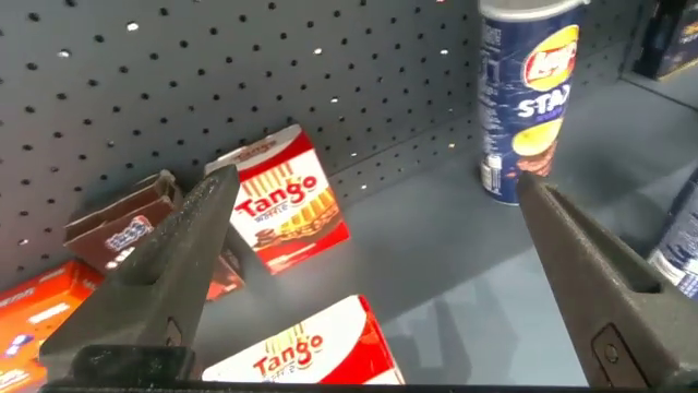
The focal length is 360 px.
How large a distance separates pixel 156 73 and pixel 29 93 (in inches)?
3.37

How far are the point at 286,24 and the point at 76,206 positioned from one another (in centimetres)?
25.1

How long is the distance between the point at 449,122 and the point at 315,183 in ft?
0.617

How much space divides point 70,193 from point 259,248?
17.2 centimetres

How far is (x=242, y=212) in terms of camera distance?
32.7cm

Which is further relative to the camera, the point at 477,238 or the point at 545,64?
the point at 477,238

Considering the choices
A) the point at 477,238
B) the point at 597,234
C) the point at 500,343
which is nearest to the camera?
the point at 597,234

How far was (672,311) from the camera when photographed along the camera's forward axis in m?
0.068

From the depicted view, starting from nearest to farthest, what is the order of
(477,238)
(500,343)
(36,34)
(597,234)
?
(597,234)
(36,34)
(500,343)
(477,238)

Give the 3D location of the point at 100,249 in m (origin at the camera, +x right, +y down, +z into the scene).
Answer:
(-0.211, 0.043, 0.302)

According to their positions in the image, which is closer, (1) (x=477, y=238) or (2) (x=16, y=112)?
(2) (x=16, y=112)

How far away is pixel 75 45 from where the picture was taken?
0.250m

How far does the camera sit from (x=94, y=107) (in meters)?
0.279

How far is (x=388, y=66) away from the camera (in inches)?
13.78

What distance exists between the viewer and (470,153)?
0.460m

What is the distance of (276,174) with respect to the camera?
31.5 centimetres

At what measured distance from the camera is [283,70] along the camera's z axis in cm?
31.7

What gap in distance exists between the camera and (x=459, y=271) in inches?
13.83

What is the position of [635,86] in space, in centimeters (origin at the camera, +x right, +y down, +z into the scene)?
(39.3, -15.3, 48.6)

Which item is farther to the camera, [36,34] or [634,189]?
[634,189]

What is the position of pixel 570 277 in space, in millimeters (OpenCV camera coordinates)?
(57, 20, 91)

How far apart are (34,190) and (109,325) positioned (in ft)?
1.061

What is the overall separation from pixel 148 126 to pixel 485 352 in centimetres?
34.3
